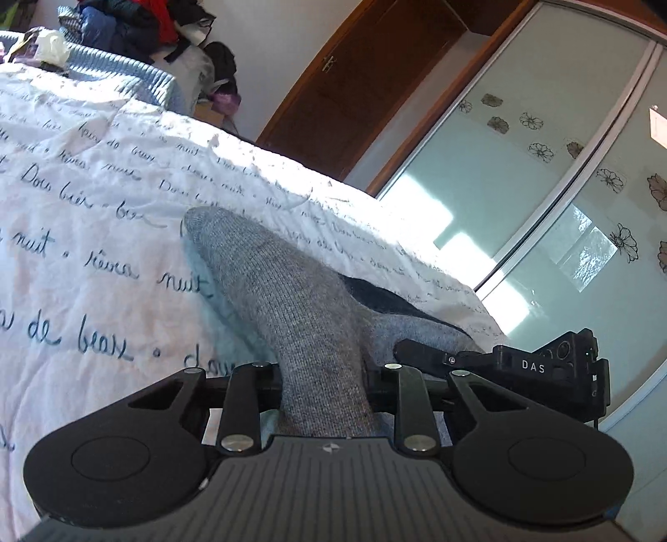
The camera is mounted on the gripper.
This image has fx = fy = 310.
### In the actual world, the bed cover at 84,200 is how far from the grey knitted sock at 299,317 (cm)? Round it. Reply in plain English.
Best guess: 22 cm.

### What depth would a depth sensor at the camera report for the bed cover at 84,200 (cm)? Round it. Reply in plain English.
The camera is 20 cm from the bed cover at 84,200.

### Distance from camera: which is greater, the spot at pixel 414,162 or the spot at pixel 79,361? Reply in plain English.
My answer is the spot at pixel 414,162.

